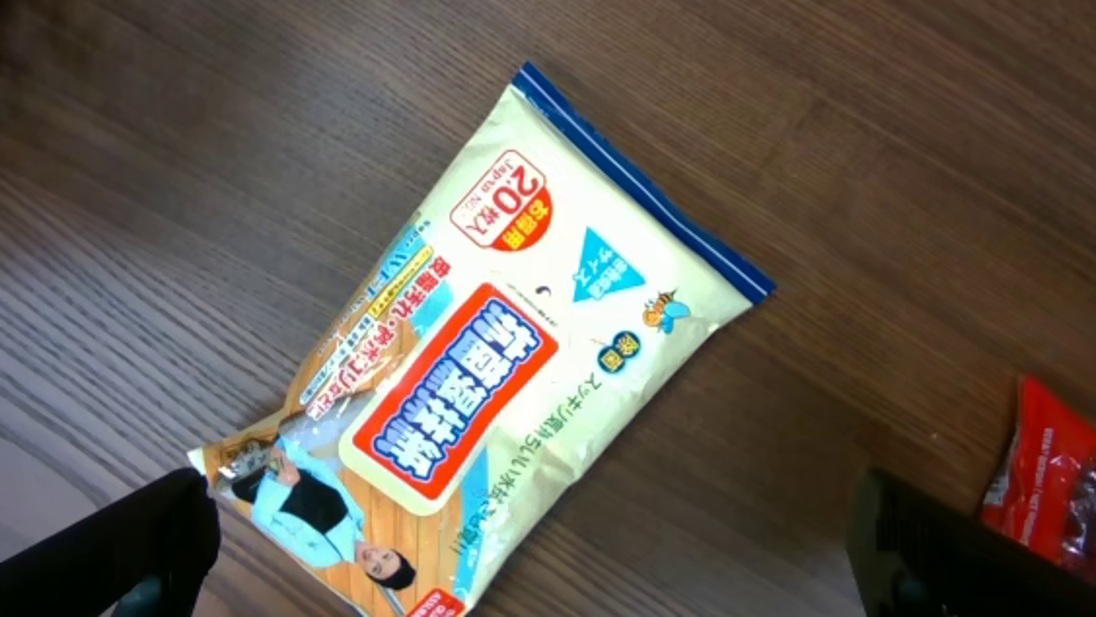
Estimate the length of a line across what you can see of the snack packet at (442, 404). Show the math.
Actual size: about 20.8 cm
Edge pixels: (300, 562), (647, 179)
Apparent size = sqrt((647 - 300)^2 + (562 - 179)^2) = 517 px
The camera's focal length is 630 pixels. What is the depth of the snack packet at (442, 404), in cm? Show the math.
Depth = focal length * actual size / apparent size = 630 * 20.8 / 517 = 25.3 cm
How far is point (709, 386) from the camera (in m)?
0.286
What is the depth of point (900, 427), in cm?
28.6
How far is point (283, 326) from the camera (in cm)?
28.8
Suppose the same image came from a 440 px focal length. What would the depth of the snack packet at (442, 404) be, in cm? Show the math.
Depth = focal length * actual size / apparent size = 440 * 20.8 / 517 = 17.7 cm
